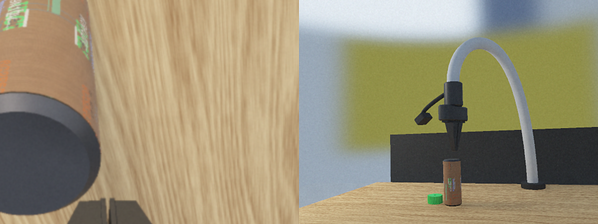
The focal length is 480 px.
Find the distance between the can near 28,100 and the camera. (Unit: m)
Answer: 0.141
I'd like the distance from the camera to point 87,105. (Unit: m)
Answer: 0.159
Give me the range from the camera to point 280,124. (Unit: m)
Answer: 0.331
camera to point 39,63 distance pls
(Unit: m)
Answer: 0.158
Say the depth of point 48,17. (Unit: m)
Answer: 0.192
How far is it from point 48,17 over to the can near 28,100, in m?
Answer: 0.062
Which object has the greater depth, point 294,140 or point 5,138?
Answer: point 294,140
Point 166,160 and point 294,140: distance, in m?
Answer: 0.088
